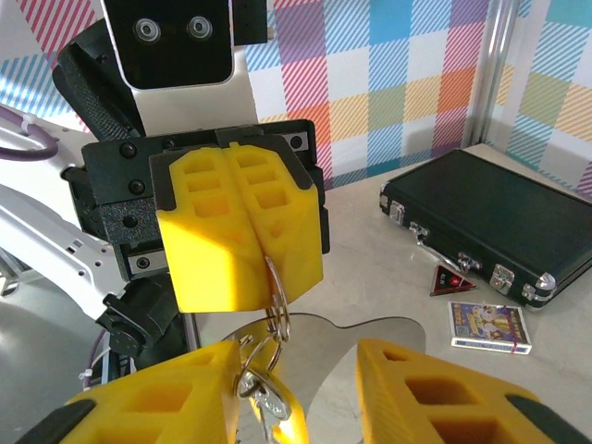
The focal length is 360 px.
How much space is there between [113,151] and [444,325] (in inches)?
18.50

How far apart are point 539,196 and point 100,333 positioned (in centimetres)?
69.7

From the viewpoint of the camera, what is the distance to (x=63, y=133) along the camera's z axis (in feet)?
0.962

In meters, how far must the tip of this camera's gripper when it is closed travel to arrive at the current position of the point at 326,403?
0.377

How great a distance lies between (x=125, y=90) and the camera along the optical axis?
0.634 feet

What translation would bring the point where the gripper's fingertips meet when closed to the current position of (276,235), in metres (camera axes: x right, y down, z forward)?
(-0.006, -0.032, 0.007)

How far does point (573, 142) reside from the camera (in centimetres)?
67.5

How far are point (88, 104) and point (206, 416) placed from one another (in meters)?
0.184

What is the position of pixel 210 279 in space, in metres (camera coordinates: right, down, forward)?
(-0.022, 0.015, 0.099)

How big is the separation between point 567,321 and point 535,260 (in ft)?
0.301

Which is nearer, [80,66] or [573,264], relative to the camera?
[80,66]

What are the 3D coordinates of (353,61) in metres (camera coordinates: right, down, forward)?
(0.117, -0.304, 0.679)

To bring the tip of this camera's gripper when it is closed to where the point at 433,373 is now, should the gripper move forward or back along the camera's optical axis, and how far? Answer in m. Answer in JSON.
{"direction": "back", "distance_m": 0.021}

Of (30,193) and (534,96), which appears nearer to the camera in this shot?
(30,193)

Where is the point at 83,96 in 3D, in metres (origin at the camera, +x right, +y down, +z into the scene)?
(-0.109, -0.067, 0.189)

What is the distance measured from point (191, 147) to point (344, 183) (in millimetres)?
719

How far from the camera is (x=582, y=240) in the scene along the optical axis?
1.587 feet

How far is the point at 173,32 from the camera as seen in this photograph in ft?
0.415

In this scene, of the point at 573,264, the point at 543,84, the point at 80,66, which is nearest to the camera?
the point at 80,66

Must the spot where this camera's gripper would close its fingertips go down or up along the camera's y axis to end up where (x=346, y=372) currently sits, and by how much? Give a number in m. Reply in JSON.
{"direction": "down", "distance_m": 0.150}

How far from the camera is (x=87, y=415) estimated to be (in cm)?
6.0

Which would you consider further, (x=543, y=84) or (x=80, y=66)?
(x=543, y=84)

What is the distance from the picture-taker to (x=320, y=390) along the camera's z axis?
0.437 meters

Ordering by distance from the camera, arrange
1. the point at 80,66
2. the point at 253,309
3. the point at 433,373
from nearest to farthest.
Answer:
the point at 433,373 < the point at 253,309 < the point at 80,66

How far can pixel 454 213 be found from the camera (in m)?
0.555

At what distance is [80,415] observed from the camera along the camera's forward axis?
0.060m
